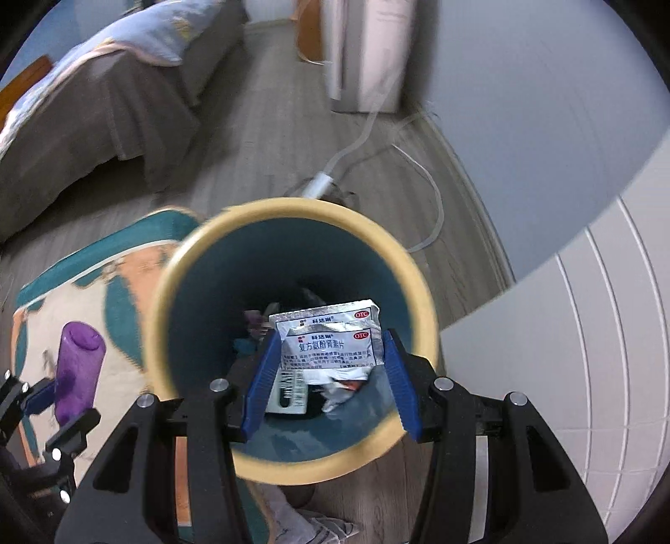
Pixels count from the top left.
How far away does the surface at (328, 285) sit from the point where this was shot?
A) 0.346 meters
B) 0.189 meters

A) 0.346 meters

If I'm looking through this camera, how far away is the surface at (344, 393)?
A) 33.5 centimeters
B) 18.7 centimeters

A) 33.5 centimeters

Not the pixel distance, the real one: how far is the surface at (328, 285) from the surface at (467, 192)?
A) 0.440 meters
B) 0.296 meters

A) 0.440 meters

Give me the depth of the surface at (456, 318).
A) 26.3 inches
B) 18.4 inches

B) 18.4 inches

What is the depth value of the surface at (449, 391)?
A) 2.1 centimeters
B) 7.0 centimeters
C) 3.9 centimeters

B) 7.0 centimeters

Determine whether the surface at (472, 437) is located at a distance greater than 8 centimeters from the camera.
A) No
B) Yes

A) No

